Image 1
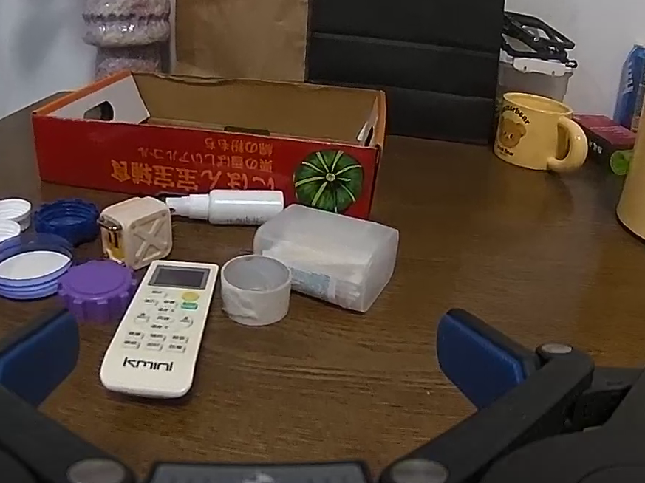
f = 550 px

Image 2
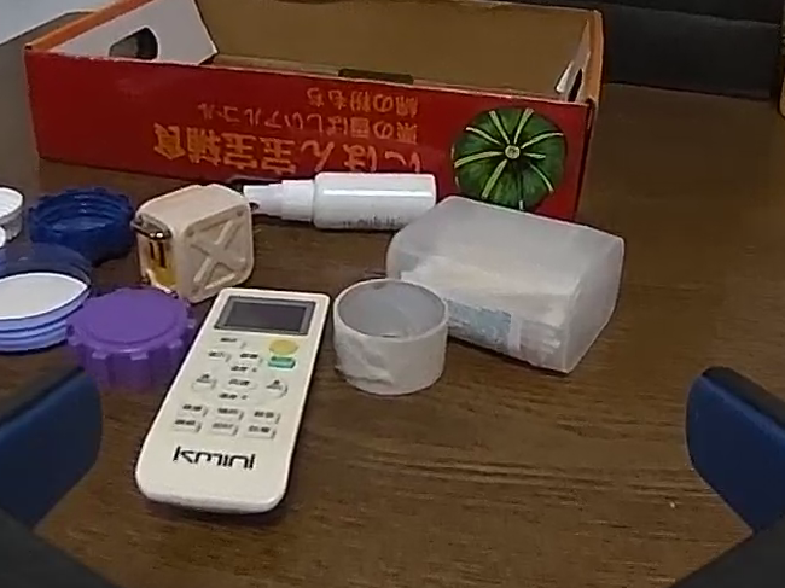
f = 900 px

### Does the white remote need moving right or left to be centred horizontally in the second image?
Right

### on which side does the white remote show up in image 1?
Left

